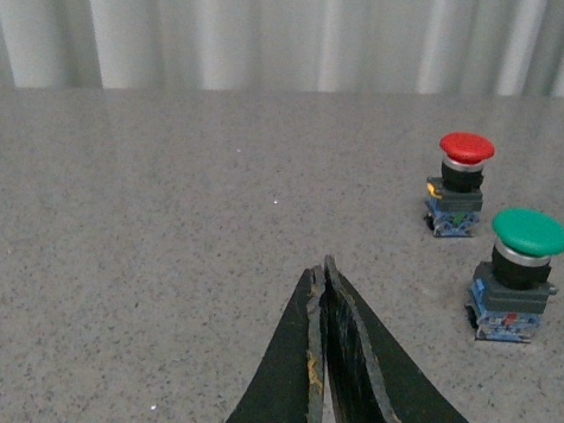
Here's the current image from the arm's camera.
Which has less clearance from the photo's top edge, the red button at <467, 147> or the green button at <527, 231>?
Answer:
the red button
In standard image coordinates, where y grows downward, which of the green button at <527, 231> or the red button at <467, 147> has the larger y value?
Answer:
the green button
